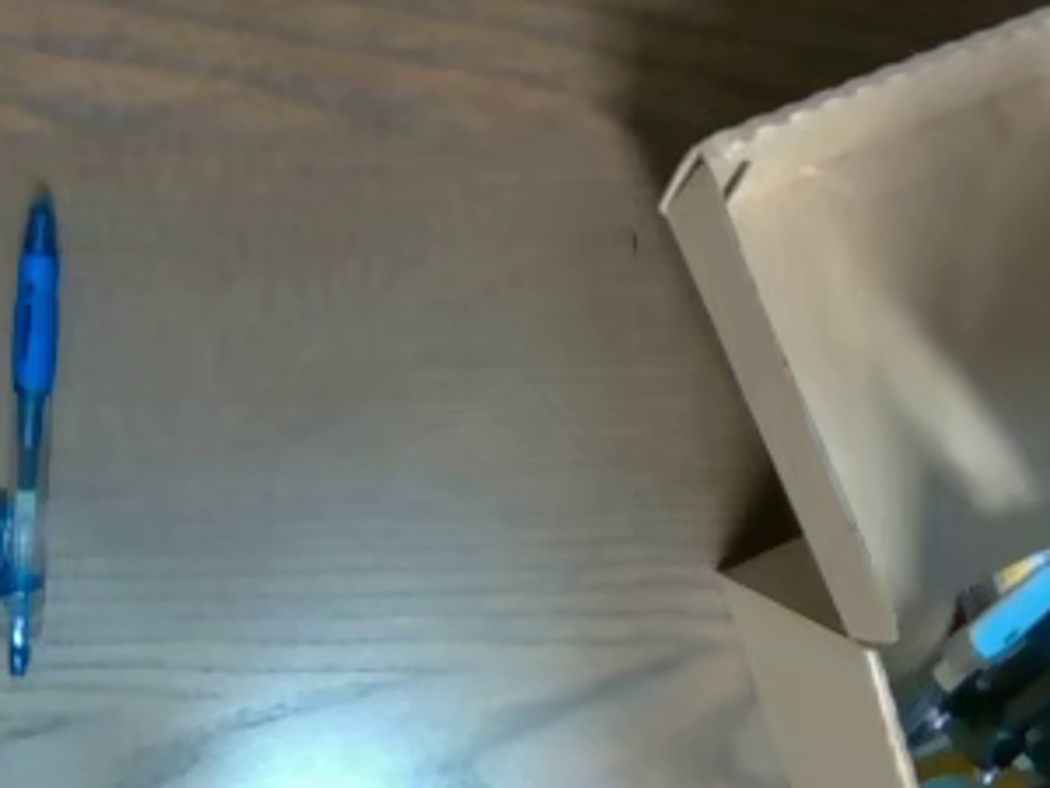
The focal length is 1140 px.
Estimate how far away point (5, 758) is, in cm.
36.0
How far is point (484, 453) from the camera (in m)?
0.385
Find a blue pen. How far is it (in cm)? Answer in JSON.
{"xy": [19, 509], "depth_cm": 34.6}
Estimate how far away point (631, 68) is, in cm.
37.7
